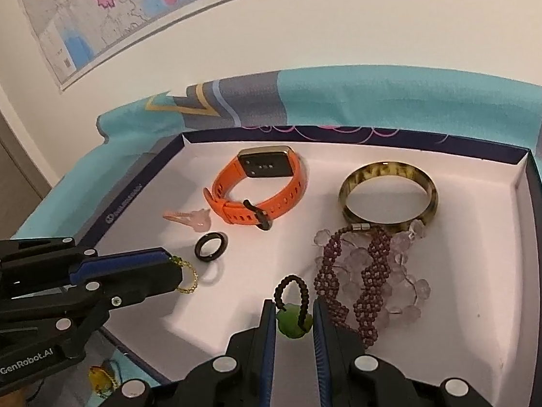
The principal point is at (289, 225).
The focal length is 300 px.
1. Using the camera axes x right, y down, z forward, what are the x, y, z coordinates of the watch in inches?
(-0.6, -2.1, 8.2)
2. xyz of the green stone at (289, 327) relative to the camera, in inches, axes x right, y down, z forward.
(-0.1, 1.5, 4.8)
